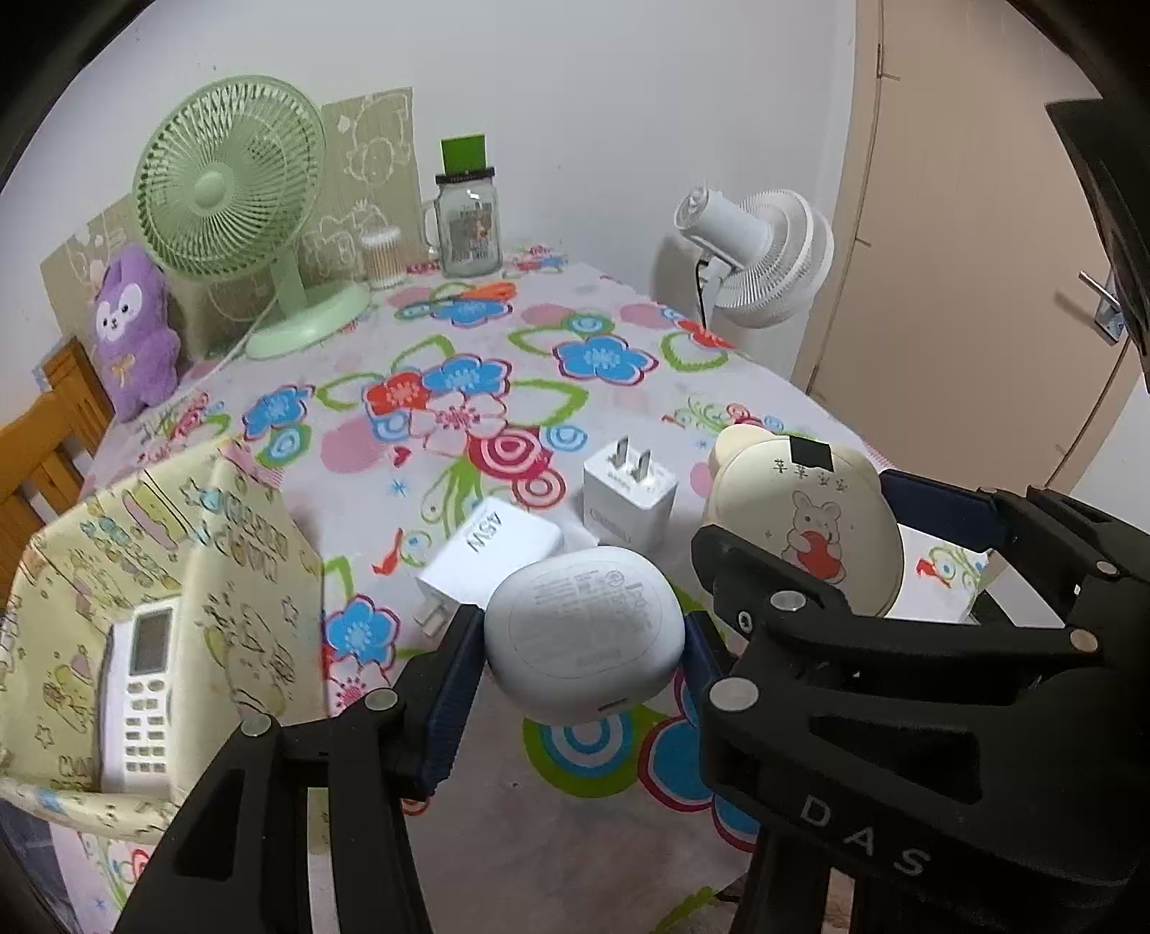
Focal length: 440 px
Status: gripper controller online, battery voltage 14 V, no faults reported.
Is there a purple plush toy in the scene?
Yes, a purple plush toy is present on the left side of the scene.
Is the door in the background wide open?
No, it is closed.
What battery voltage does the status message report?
14 V
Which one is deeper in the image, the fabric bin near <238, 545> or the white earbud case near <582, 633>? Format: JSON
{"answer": "fabric bin"}
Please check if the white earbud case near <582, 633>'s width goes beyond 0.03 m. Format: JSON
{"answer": true}
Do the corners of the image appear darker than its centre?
Yes, the corners of the image are dark, while the centre is clearly visible.
